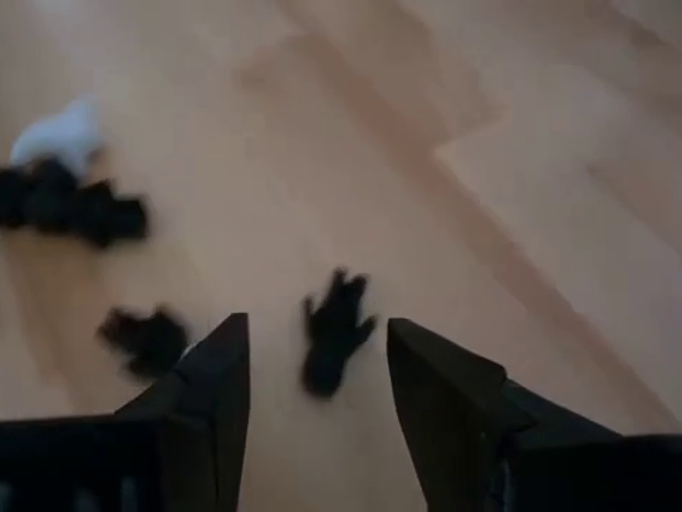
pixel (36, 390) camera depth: 11 centimetres
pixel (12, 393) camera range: 11 centimetres
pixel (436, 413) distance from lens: 8 centimetres
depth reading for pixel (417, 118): 18 centimetres
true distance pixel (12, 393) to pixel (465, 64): 20 centimetres
